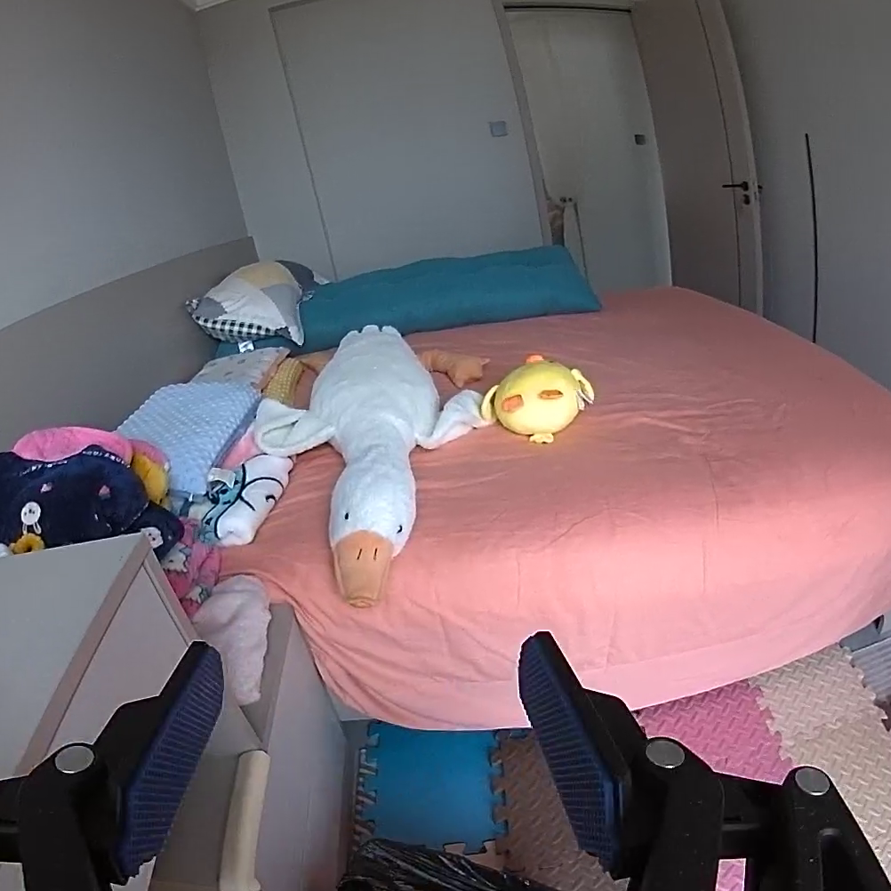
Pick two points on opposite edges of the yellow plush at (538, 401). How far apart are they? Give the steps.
Real span ≈ 15.8 cm
Opposite edges: (510, 371), (564, 428)
Span in pixels = sqrt((564 - 510)^2 + (428 - 371)^2) = 79 px
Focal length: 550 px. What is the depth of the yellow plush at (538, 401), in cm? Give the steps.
Distance from the camera = focal length * real span / span in pixels = 550 * 15.8 / 79 = 110.0 cm
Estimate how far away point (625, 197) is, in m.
3.41
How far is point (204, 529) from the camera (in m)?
0.87
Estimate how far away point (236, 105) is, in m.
2.25
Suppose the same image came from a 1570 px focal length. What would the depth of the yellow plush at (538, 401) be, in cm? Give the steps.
Distance from the camera = focal length * real span / span in pixels = 1570 * 15.8 / 79 = 314.0 cm
